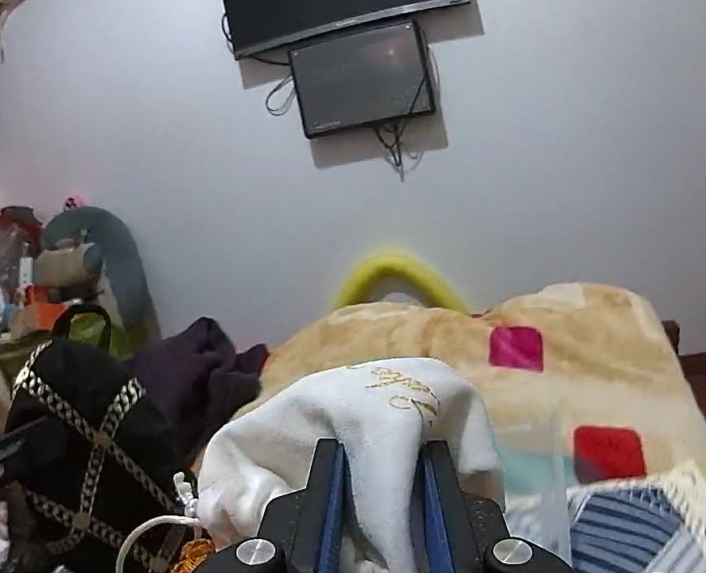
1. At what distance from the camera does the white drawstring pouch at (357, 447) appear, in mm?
107
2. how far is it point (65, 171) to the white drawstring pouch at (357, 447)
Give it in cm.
205.6
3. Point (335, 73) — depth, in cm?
136.2
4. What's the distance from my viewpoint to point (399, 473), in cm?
10.0
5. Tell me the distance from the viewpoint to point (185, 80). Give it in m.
1.535
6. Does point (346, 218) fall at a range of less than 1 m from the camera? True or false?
False
